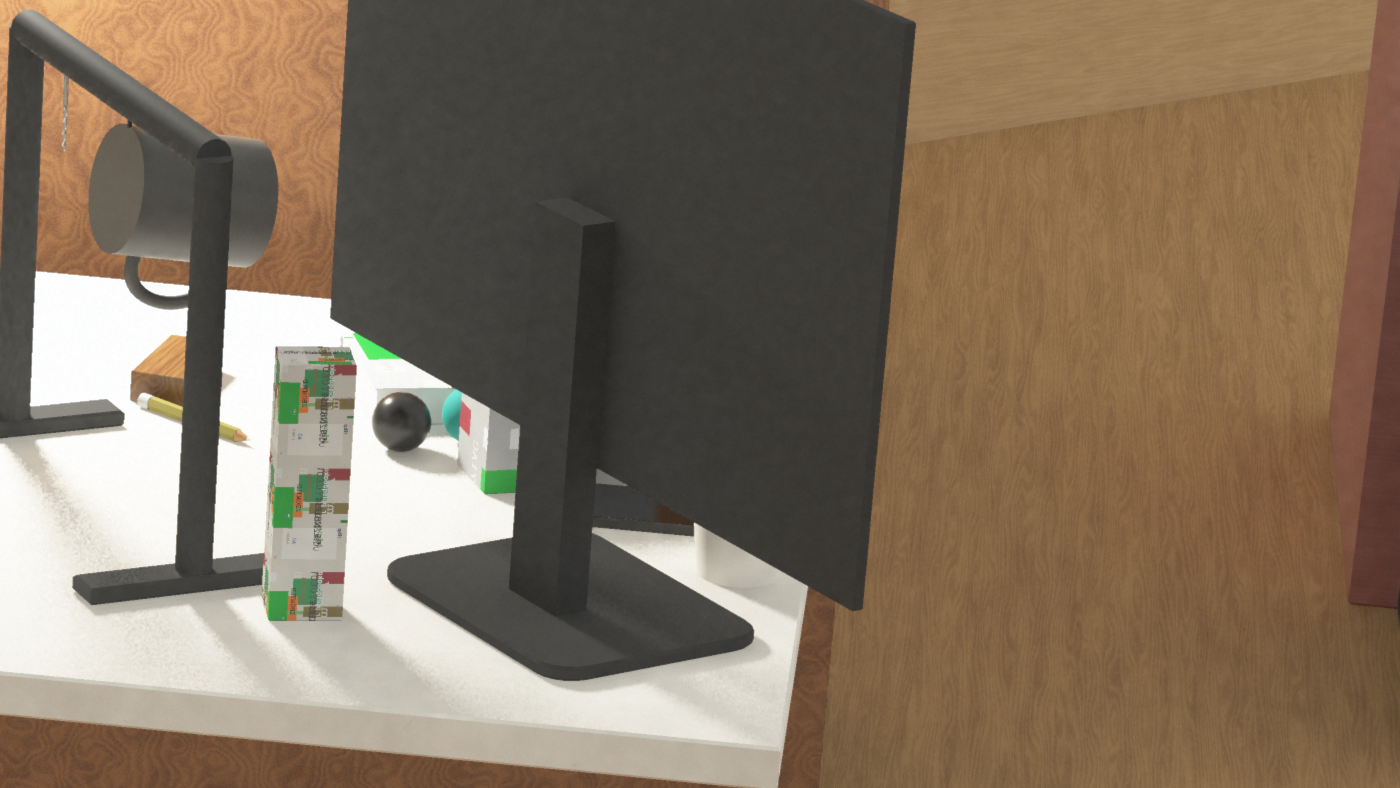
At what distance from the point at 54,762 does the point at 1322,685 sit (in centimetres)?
182.8

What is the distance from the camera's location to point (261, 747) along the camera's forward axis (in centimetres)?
464.4

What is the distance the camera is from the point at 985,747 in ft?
19.086

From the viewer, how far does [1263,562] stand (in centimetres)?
639.5

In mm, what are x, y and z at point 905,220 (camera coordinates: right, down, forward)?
(271, -229, 7522)

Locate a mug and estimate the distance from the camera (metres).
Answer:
(161, 202), 3.787 metres

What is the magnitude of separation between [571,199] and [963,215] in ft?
12.691

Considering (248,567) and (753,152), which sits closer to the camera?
(753,152)

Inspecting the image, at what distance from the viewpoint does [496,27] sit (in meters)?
3.767

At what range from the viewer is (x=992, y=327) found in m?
7.121

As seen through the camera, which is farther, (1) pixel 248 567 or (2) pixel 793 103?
(1) pixel 248 567

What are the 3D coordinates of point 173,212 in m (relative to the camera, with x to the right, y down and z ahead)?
(-0.350, -0.121, 3.793)

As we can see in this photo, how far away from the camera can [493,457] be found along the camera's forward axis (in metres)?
3.985

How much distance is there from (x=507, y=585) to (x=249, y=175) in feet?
1.066

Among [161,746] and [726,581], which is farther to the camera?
[161,746]

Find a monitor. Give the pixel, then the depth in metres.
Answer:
[633,287], 3.676 metres

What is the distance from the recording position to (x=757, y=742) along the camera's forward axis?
11.819ft

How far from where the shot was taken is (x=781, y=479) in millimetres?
3570

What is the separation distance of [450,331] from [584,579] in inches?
8.47
